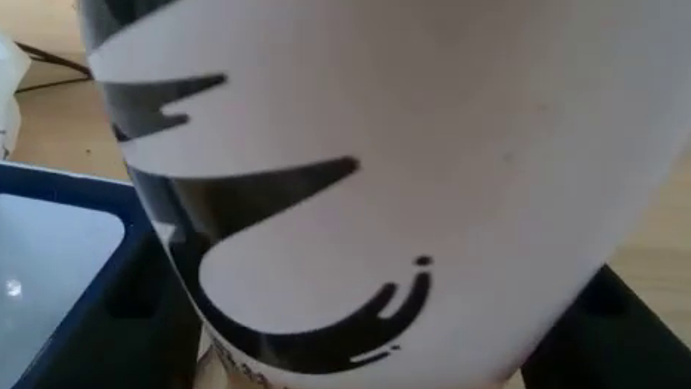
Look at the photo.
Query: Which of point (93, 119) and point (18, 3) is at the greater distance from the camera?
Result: Point (18, 3)
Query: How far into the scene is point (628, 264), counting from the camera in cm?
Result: About 23.1 cm
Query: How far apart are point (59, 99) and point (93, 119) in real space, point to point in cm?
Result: About 5.3 cm
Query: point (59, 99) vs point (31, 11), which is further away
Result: Point (31, 11)
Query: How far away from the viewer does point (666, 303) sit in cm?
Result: About 21.2 cm
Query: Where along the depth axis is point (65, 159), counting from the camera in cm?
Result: About 29.0 cm
